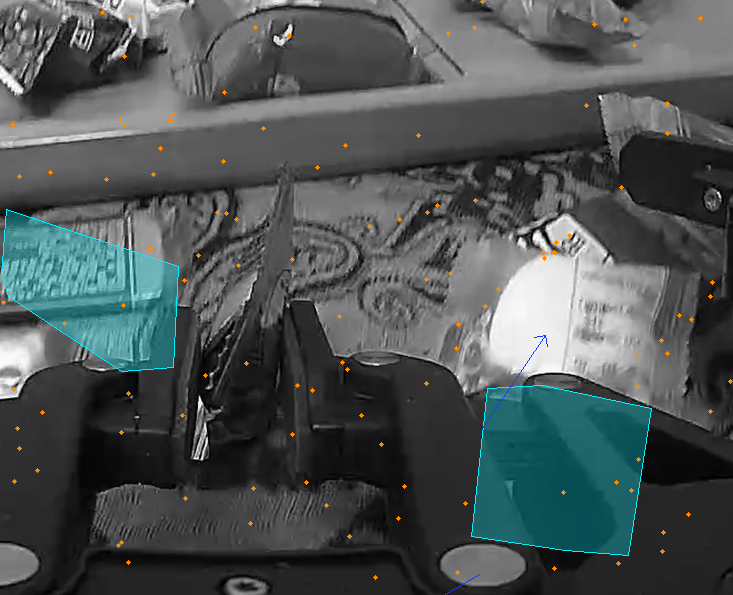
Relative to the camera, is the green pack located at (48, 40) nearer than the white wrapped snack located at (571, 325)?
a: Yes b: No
b: No

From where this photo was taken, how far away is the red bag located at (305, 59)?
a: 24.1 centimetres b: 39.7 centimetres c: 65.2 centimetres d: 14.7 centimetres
a: 24.1 centimetres

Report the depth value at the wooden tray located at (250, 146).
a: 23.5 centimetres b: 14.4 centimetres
a: 23.5 centimetres

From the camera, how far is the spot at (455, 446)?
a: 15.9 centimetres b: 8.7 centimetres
b: 8.7 centimetres

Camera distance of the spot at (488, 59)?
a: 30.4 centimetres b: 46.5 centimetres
a: 30.4 centimetres

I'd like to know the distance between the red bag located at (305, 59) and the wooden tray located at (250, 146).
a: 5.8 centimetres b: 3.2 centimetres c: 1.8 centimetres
b: 3.2 centimetres

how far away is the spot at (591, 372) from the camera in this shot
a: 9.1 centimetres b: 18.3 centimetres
b: 18.3 centimetres

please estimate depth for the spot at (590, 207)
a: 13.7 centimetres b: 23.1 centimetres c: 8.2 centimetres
b: 23.1 centimetres

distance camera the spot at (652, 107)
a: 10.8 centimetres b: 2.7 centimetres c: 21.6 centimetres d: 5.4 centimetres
c: 21.6 centimetres

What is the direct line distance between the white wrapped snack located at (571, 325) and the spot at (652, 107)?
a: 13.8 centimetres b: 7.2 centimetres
b: 7.2 centimetres

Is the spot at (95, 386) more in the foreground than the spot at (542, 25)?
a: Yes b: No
a: Yes

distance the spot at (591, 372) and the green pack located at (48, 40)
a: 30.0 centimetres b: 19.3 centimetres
b: 19.3 centimetres

